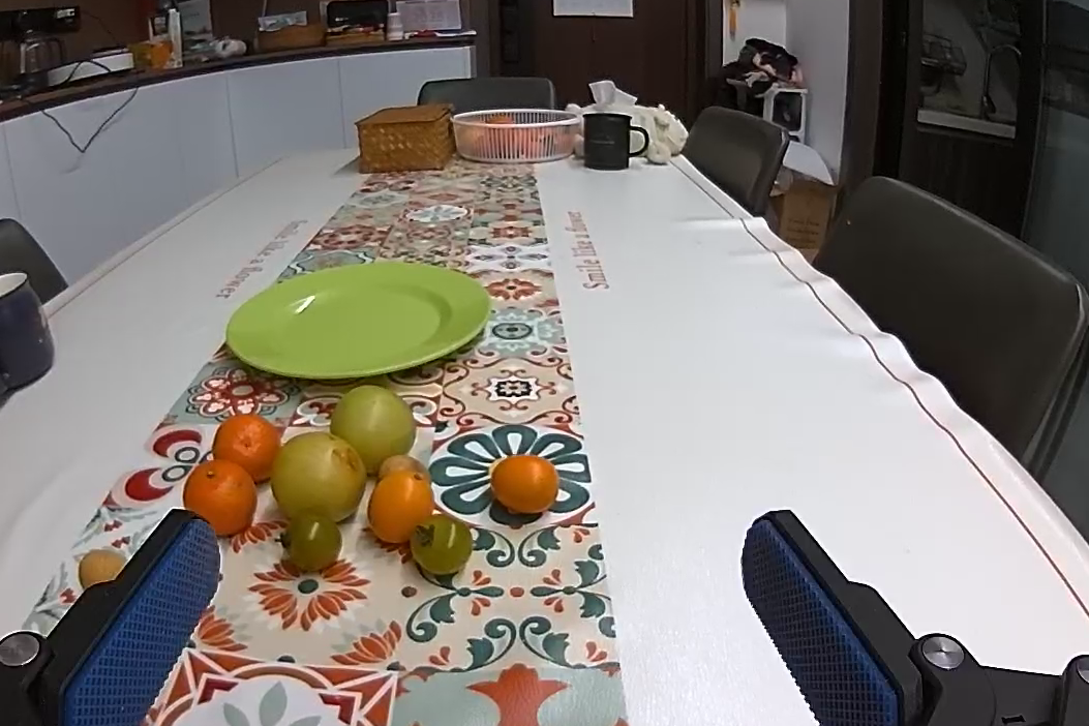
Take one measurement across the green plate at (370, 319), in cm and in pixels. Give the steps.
Real size ~ 21.6 cm
Edges: (225, 337), (489, 304)
Size in the image = sqrt((489 - 225)**2 + (337 - 304)**2) = 266 px
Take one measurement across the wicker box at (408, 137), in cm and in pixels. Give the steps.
Real size ~ 17.0 cm
Edges: (359, 141), (452, 135)
Size in the image = sqrt((452 - 359)**2 + (141 - 135)**2) = 93 px
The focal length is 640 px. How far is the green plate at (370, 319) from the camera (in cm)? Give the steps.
Depth = focal length * real size / size in the image = 640 * 21.6 / 266 = 52.0 cm
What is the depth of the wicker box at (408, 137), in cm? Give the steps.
Depth = focal length * real size / size in the image = 640 * 17.0 / 93 = 117.0 cm
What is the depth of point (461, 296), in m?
0.548
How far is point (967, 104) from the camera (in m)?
2.094
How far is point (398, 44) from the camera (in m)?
2.039
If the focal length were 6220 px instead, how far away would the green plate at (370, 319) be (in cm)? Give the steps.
Depth = focal length * real size / size in the image = 6220 * 21.6 / 266 = 505.1 cm
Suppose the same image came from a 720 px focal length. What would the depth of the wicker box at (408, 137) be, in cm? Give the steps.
Depth = focal length * real size / size in the image = 720 * 17.0 / 93 = 131.6 cm
